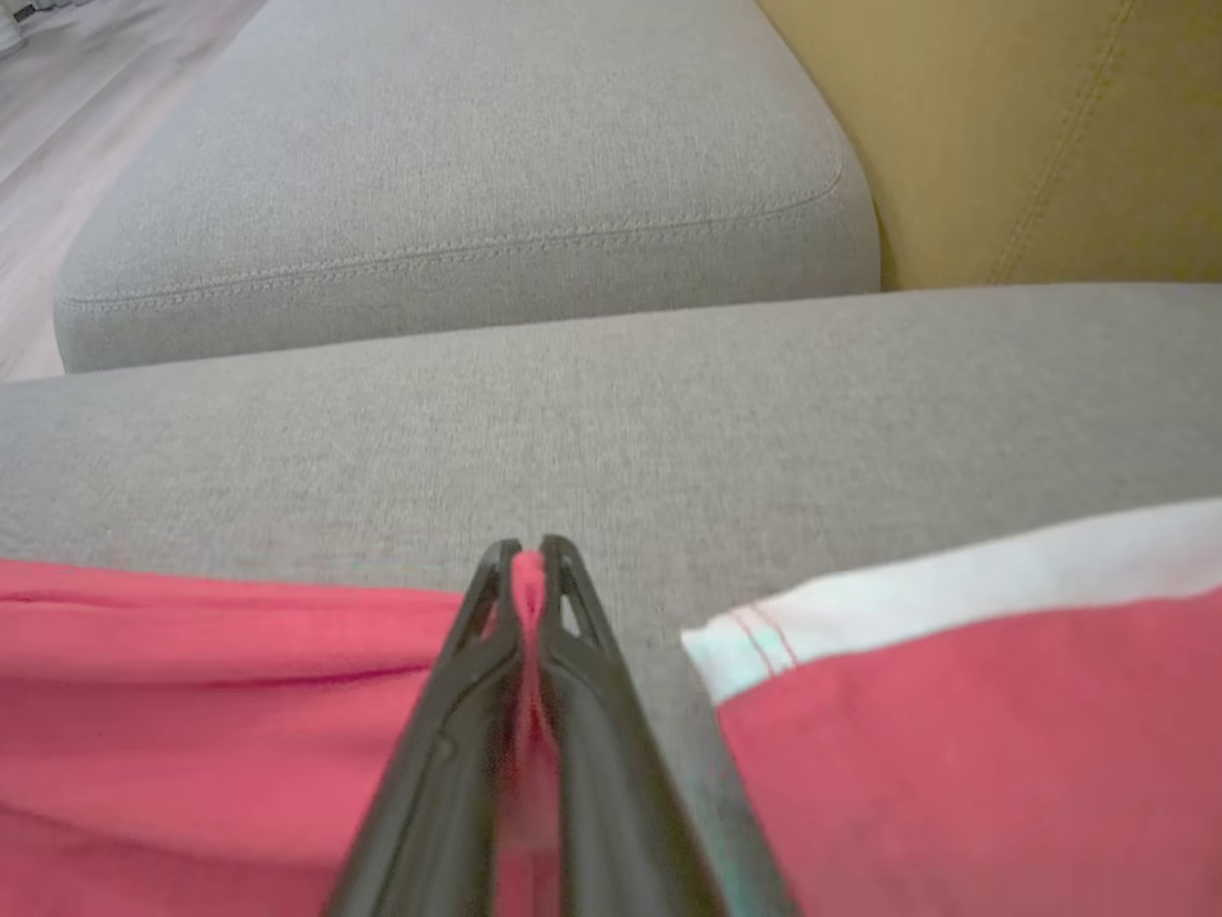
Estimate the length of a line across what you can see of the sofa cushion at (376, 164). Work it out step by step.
True size ≈ 48.0 cm
Edge pixels: (113, 191), (833, 119)
Size in the image = sqrt((833 - 113)^2 + (191 - 119)^2) = 724 px
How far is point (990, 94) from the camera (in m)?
0.293
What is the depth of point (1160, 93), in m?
0.242
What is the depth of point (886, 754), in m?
0.093
